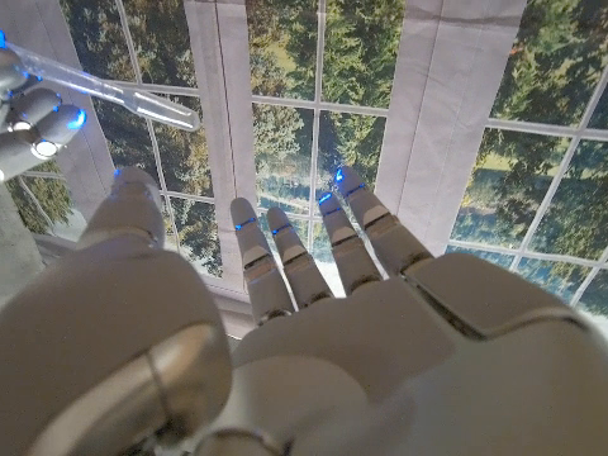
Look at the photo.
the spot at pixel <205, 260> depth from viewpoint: 0.695 m
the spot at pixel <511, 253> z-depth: 0.503 m
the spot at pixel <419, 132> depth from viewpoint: 0.451 m
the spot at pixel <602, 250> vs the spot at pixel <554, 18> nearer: The spot at pixel <554, 18>
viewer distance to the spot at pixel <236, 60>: 0.467 m
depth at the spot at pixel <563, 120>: 0.400 m
